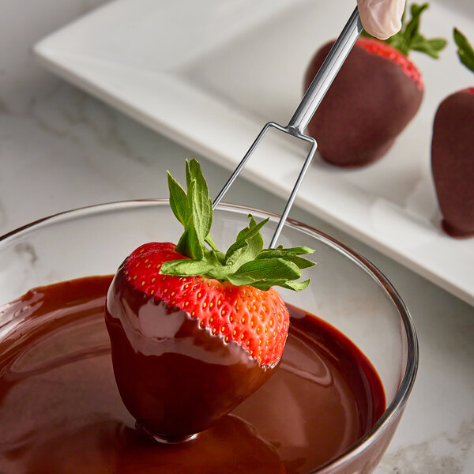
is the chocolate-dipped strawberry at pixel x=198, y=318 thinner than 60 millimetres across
Yes.
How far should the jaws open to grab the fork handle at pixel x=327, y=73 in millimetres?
The real width of the fork handle at pixel x=327, y=73 is roughly 4 millimetres.
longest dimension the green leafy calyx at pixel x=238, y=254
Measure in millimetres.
Based on the photo, the length of the green leafy calyx at pixel x=238, y=254 is estimated at 37 millimetres.
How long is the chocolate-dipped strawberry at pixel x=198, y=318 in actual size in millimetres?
Along its longest axis, the chocolate-dipped strawberry at pixel x=198, y=318 measures 65 millimetres.
